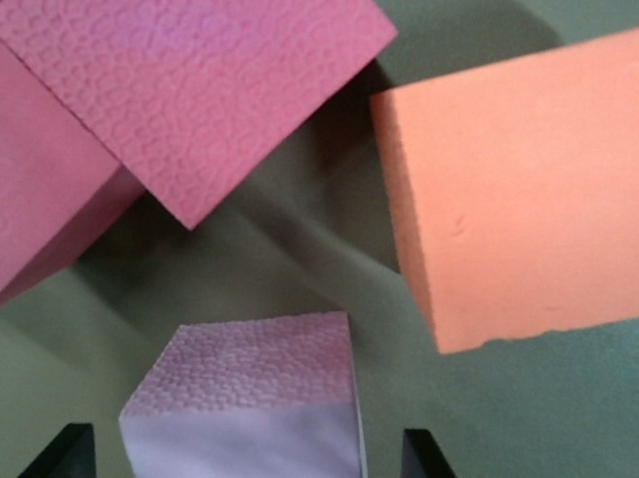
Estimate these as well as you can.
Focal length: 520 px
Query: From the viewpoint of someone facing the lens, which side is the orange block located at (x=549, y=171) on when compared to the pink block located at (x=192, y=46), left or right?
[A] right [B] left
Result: B
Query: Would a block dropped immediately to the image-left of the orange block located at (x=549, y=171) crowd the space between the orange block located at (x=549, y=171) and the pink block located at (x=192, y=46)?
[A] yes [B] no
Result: A
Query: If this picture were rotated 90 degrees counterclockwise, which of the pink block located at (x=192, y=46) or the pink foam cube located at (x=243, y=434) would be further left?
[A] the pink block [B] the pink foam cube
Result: A
